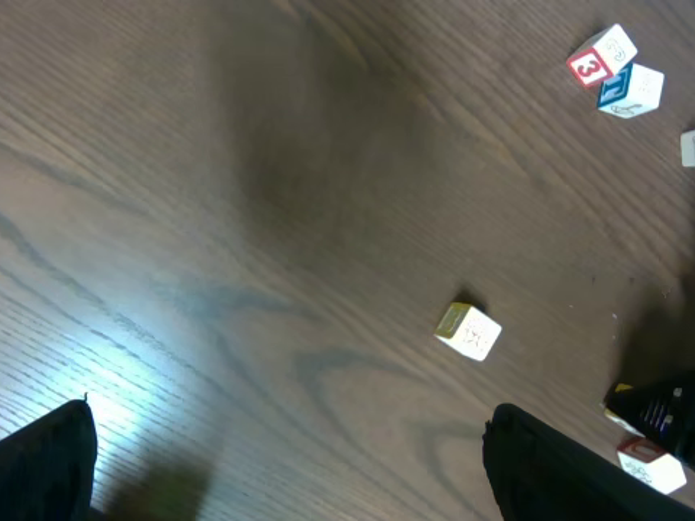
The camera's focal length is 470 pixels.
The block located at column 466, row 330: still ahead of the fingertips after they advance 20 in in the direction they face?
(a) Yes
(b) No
b
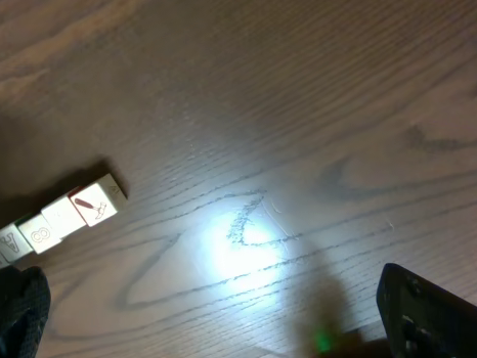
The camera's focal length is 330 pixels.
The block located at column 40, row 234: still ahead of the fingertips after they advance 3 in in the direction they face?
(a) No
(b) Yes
b
